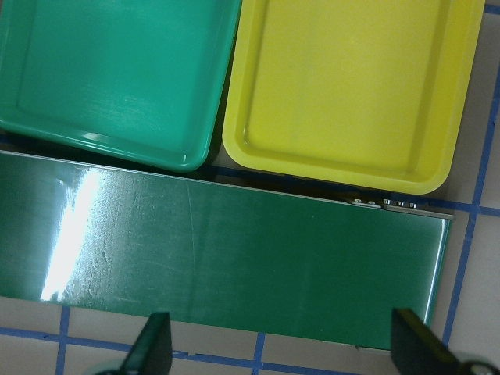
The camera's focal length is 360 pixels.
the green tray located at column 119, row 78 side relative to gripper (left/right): left
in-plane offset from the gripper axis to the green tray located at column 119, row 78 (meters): 0.167 to the left; 0.155 up
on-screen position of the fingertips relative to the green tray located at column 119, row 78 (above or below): below
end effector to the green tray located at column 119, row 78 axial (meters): 0.281
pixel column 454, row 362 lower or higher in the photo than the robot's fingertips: lower
